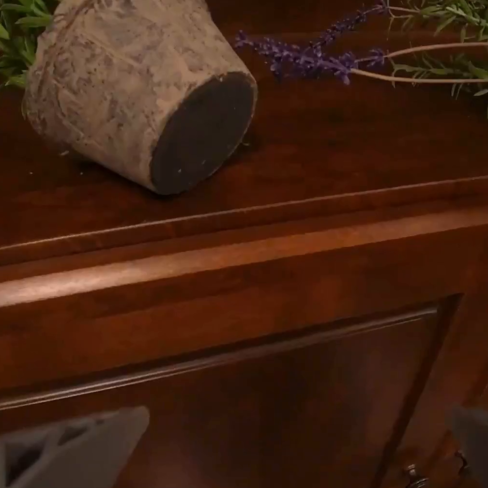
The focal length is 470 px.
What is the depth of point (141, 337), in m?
0.221
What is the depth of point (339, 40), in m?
0.425
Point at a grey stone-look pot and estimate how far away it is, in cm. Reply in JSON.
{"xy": [135, 83], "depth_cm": 16.9}
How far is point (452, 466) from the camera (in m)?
0.516
